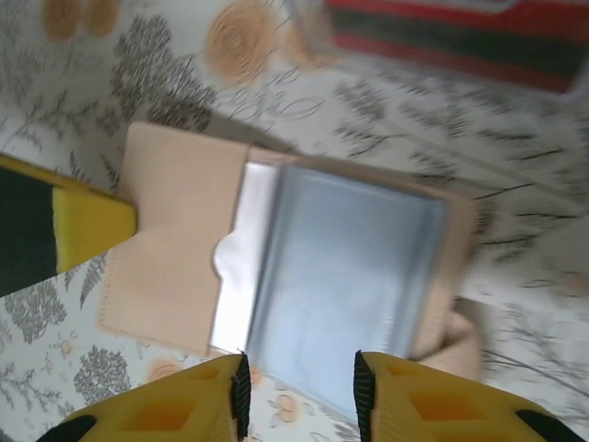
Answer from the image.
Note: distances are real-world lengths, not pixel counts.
the spot at (91,273)–the spot at (108,21) distance: 16 cm.
estimated depth of the spot at (324,26): 17 cm.
the spot at (91,273) or the spot at (149,10) in front: The spot at (149,10).
farther target (the spot at (233,11), the spot at (108,21)): The spot at (108,21).
the spot at (398,17) range from camera: 13 cm.
distance from the spot at (398,17) to the spot at (124,356): 23 cm.
